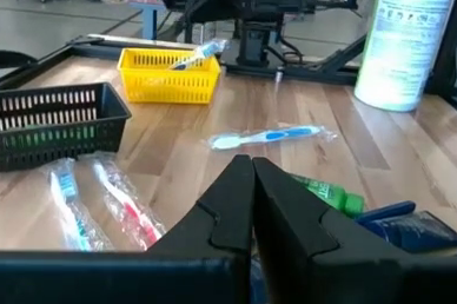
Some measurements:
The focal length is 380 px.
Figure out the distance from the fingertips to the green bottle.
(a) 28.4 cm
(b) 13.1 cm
a
